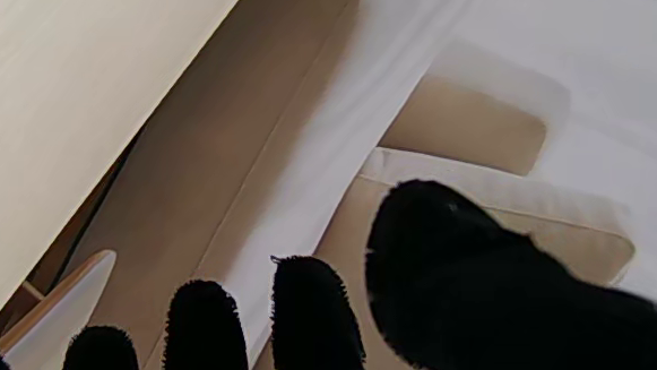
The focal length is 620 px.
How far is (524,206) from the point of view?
531 mm

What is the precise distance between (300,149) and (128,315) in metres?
0.198

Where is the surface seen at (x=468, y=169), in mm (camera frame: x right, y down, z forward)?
(116, -12, 543)

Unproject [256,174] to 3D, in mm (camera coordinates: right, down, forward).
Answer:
(-63, -8, 526)

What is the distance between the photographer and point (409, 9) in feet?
2.007

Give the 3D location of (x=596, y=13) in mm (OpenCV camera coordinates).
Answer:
(253, -162, 642)

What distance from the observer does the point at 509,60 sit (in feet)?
1.983

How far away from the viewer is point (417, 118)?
56.9 cm

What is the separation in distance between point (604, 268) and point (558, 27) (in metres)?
0.247

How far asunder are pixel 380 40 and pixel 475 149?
0.132 metres

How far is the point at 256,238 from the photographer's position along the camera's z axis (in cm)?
50.6

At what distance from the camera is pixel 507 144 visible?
56.0 centimetres

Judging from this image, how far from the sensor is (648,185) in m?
0.552

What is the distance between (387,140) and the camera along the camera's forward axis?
55.7 cm

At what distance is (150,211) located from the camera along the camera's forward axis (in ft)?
1.685
